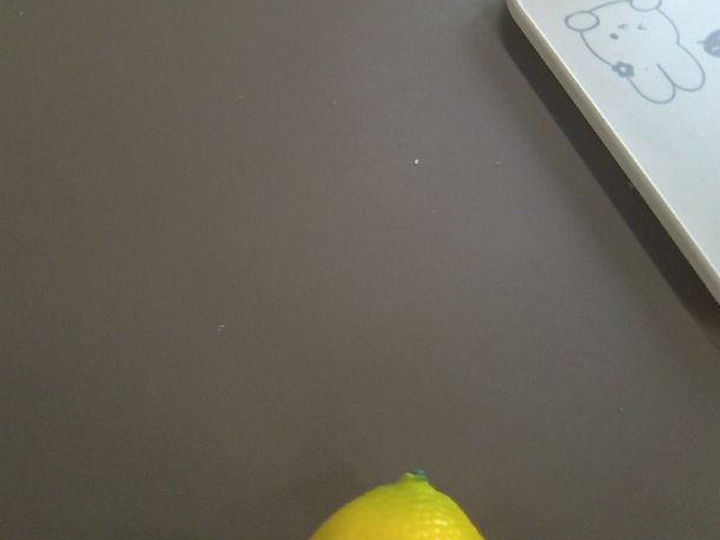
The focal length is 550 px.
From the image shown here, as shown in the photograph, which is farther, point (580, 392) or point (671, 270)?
point (671, 270)

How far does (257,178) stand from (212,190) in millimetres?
18

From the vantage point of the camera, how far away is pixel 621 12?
27.6 cm

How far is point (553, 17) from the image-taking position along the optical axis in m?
0.270

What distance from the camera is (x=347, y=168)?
0.227 m

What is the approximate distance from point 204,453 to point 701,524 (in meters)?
0.171

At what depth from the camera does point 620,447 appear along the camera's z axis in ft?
0.638

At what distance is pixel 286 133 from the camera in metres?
0.231

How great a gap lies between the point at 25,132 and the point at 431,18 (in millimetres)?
186

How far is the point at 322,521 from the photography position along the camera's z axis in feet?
0.579

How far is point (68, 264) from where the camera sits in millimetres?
201

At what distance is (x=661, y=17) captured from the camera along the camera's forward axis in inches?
10.94

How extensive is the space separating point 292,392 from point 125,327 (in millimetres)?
64

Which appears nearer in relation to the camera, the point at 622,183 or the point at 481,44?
the point at 622,183

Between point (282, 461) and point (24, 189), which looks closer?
point (282, 461)

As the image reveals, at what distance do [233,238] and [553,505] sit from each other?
14.8cm

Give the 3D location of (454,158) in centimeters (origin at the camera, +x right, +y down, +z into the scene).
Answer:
(4.0, -4.7, 23.4)

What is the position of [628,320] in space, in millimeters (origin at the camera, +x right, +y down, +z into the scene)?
(105, 20, 213)

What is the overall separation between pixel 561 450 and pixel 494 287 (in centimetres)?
6.3

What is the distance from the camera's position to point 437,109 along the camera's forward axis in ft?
0.799

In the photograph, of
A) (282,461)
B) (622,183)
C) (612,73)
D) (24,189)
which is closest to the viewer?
(282,461)

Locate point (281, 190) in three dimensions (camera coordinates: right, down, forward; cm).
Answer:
(-3.2, -3.2, 22.1)

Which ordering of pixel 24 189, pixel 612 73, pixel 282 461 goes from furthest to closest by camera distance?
pixel 612 73
pixel 24 189
pixel 282 461
